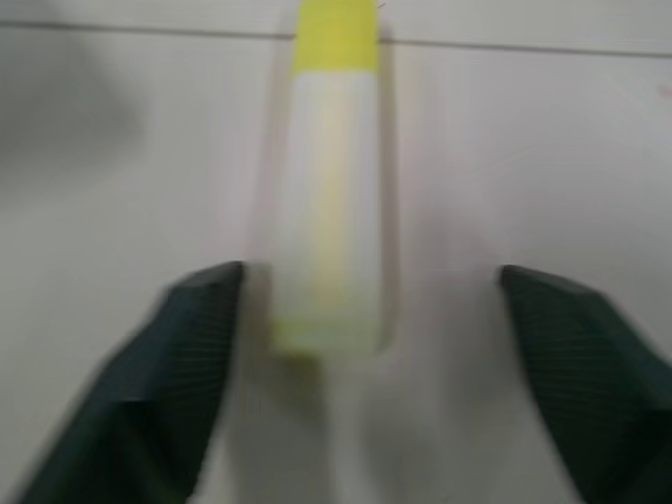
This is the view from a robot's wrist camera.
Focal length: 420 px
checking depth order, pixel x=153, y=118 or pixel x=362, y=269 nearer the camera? It's pixel x=362, y=269.
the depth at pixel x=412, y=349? Somewhere near 9.6 cm.
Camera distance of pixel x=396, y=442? Estimated at 8.9 cm.
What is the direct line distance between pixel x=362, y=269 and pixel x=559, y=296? Roughly 3.9 cm.
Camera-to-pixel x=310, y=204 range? The depth is 10.0 cm.
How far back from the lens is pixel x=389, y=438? It's roughly 8.9 cm from the lens.
